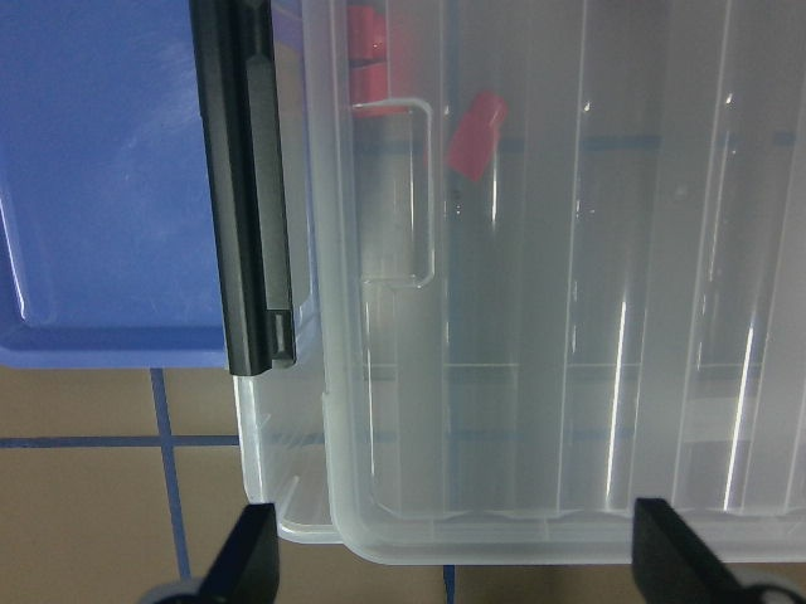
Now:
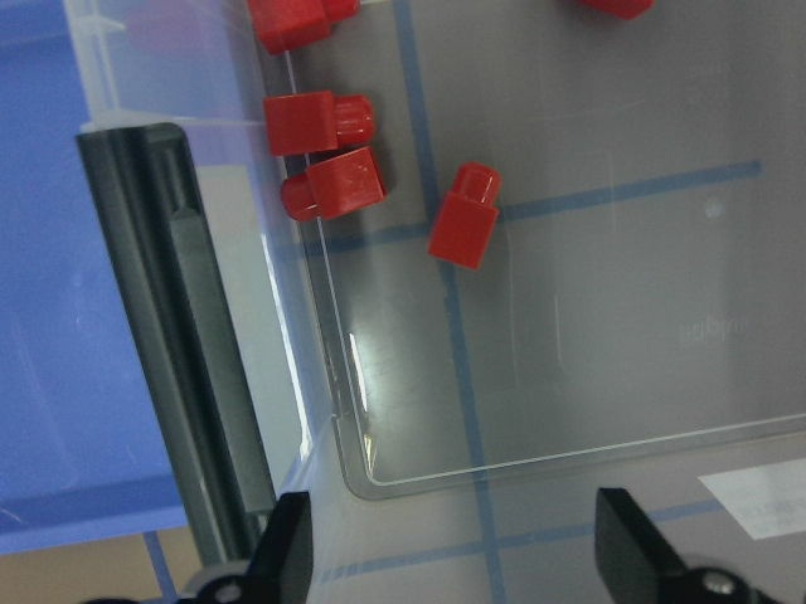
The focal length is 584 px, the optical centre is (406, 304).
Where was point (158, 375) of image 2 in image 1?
[219, 182]
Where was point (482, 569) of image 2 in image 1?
[439, 455]
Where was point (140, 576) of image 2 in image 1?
[143, 412]
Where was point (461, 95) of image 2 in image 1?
[487, 32]
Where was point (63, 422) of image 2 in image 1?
[100, 266]
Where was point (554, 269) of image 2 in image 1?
[542, 199]
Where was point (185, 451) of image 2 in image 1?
[229, 248]
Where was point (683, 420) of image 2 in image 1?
[630, 350]
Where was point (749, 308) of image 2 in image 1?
[702, 261]
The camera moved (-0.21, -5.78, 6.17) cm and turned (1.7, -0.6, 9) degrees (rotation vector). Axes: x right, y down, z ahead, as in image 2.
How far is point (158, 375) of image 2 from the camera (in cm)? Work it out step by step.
Same point in image 1: (219, 182)
Lens distortion: small
Corrected for the turn = (219, 182) rotated by (-1.7, 0.6, -9) degrees = (211, 230)
Disparity in y = 230 - 375 = -145 px
Pixels from centre = 230 - 304 = -74 px
Depth = (focal length * move down - pixels from centre * move ahead) / disparity = (584 * (-5.78) - (-74) * 6.17) / (-145) = (-3375.52 - (-456.58)) / (-145) = -2918.94 / (-145) = 20.1 cm
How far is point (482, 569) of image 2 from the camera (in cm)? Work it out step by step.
Same point in image 1: (439, 455)
Lens distortion: small
Corrected for the turn = (439, 455) rotated by (-1.7, 0.6, -9) degrees = (470, 466)
Disparity in y = 466 - 569 = -103 px
Pixels from centre = 466 - 304 = 162 px
Depth = (focal length * move down - pixels from centre * move ahead) / disparity = (584 * (-5.78) - 162 * 6.17) / (-103) = (-3375.52 - 999.54) / (-103) = -4375.06 / (-103) = 42.5 cm
